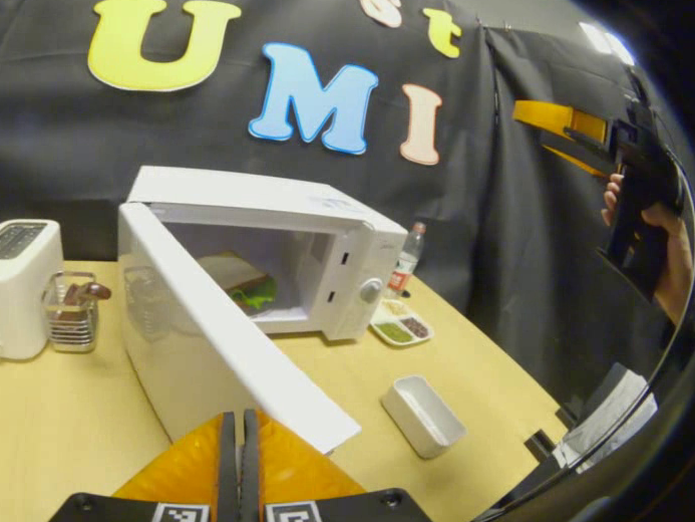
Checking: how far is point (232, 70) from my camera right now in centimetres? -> Roughly 58.4 centimetres.
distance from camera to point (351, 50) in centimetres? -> It's 73.4 centimetres away.
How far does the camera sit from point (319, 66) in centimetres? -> 70.5 centimetres from the camera.
